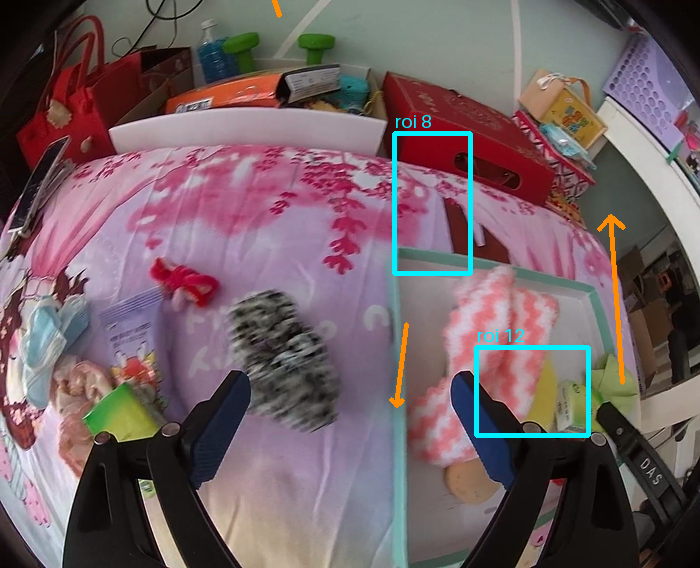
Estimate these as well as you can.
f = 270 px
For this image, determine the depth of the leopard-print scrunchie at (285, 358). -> Roughly 14.6 centimetres
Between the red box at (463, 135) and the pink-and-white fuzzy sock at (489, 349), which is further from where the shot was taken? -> The red box
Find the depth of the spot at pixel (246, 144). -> Roughly 27.0 centimetres
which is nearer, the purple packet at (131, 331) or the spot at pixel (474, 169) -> The purple packet at (131, 331)
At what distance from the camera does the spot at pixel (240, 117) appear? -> Roughly 25.0 centimetres
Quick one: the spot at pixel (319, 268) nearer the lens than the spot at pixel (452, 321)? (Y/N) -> N
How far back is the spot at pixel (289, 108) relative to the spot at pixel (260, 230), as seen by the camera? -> Roughly 4.4 centimetres
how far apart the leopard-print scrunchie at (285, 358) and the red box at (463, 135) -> Roughly 39.6 centimetres
